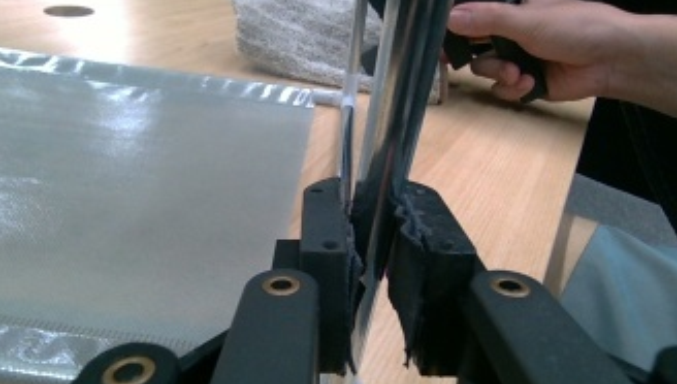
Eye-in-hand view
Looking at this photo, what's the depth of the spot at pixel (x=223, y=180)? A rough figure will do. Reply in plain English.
The estimated depth of the spot at pixel (x=223, y=180) from the camera is 252 millimeters.
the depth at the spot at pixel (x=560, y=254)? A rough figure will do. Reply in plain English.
The spot at pixel (x=560, y=254) lies at roughly 255 millimeters from the camera.
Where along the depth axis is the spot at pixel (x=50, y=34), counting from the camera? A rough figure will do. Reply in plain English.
The z-distance from the camera to the spot at pixel (x=50, y=34) is 413 millimeters.
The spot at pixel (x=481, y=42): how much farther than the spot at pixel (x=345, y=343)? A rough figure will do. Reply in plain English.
Relative to the spot at pixel (x=345, y=343), the spot at pixel (x=481, y=42) is further back by 289 millimeters.
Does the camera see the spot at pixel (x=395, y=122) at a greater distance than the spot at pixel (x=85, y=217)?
no
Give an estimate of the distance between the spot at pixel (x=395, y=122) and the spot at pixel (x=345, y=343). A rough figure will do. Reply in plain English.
Measured in 3D, the distance from the spot at pixel (x=395, y=122) to the spot at pixel (x=345, y=343) is 42 millimeters.
